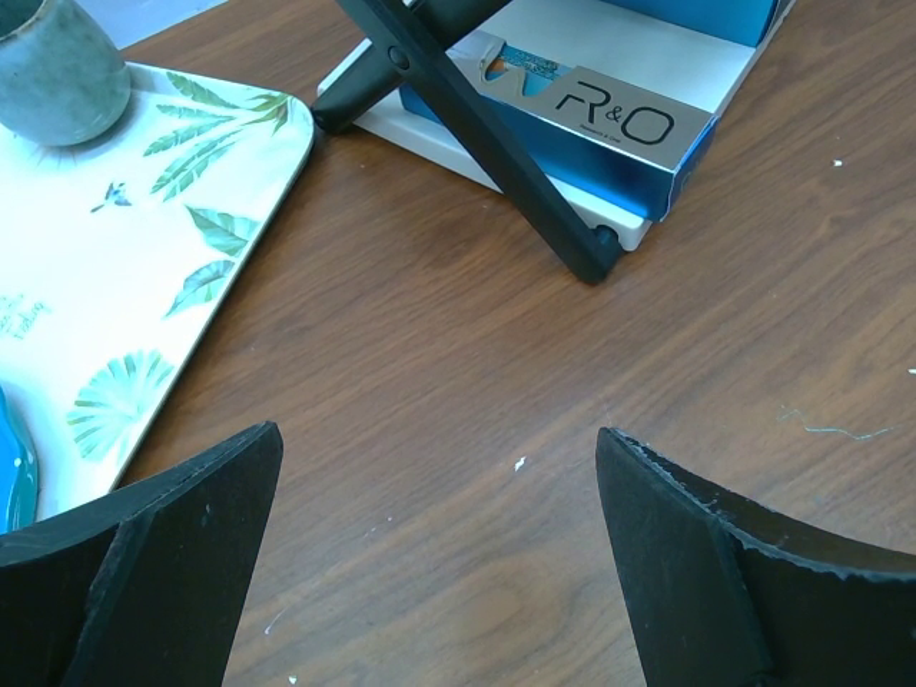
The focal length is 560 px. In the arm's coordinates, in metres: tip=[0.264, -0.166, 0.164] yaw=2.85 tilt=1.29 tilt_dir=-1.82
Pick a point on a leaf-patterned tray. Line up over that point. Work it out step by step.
Leaf-patterned tray: pixel (132, 228)
Going straight down, the gripper lands at: (487, 524)
Error right in the picture ~ -0.241 m
Error up in the picture ~ 0.196 m
Picture right, in the arm's axes = (cos(yaw), sin(yaw)) = (cos(2.85), sin(2.85)) = (-0.958, 0.287)
Picture up, in the arm's axes = (-sin(yaw), cos(yaw)) = (-0.287, -0.958)
Move = error right * picture right + error up * picture up = -0.241 * (-0.958, 0.287) + 0.196 * (-0.287, -0.958) = (0.175, -0.257) m
Target = tip + move = (0.264, -0.166) + (0.175, -0.257) = (0.439, -0.423) m
Length of the move = sqrt(0.175**2 + (-0.257)**2) = 0.311 m
Lined up to begin with (within 0.02 m)? 0.311 >= 0.02, so no
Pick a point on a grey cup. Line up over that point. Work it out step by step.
Grey cup: pixel (65, 78)
Going straight down, the gripper lands at: (487, 524)
Error right in the picture ~ -0.271 m
Error up in the picture ~ 0.278 m
Picture right, in the arm's axes = (cos(yaw), sin(yaw)) = (cos(2.85), sin(2.85)) = (-0.958, 0.287)
Picture up, in the arm's axes = (-sin(yaw), cos(yaw)) = (-0.287, -0.958)
Move = error right * picture right + error up * picture up = -0.271 * (-0.958, 0.287) + 0.278 * (-0.287, -0.958) = (0.180, -0.344) m
Target = tip + move = (0.264, -0.166) + (0.180, -0.344) = (0.444, -0.510) m
Length of the move = sqrt(0.180**2 + (-0.344)**2) = 0.388 m
Lined up to begin with (within 0.02 m)? 0.388 >= 0.02, so no
